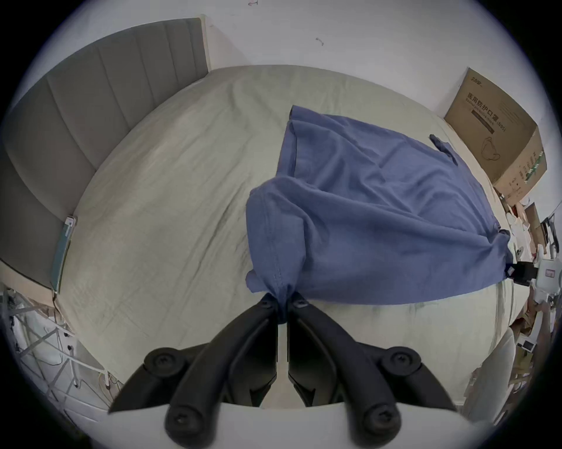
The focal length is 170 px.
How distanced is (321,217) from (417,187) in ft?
0.605

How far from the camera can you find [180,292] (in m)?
0.138

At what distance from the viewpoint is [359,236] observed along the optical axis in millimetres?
157

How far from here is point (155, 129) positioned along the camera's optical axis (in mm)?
278

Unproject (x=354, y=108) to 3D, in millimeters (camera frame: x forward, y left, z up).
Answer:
(335, -190, 303)

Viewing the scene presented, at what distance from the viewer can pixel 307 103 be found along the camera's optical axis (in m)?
0.322

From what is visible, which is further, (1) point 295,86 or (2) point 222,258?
(1) point 295,86

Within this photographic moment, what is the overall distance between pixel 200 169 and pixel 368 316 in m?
0.274

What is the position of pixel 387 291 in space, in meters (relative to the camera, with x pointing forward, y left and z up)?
(0.135, -0.105, -0.066)

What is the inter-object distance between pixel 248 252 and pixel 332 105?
391 millimetres

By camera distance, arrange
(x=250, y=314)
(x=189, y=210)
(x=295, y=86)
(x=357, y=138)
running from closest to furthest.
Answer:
(x=250, y=314), (x=189, y=210), (x=357, y=138), (x=295, y=86)

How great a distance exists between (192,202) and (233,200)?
0.053 meters

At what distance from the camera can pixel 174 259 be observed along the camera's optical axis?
15.3 centimetres

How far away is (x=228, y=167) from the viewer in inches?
8.34

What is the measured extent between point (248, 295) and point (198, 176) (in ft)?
0.549

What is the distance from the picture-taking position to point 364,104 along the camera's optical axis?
1.187 ft

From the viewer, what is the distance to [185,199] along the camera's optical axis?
0.187 m

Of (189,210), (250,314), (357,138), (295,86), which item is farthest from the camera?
(295,86)

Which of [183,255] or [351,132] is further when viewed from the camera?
[351,132]

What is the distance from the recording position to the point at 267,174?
8.18 inches

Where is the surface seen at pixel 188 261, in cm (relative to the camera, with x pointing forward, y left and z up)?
(15.3, 9.6, -3.8)

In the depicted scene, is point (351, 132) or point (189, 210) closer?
point (189, 210)

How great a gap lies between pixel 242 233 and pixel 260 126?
20.5 centimetres
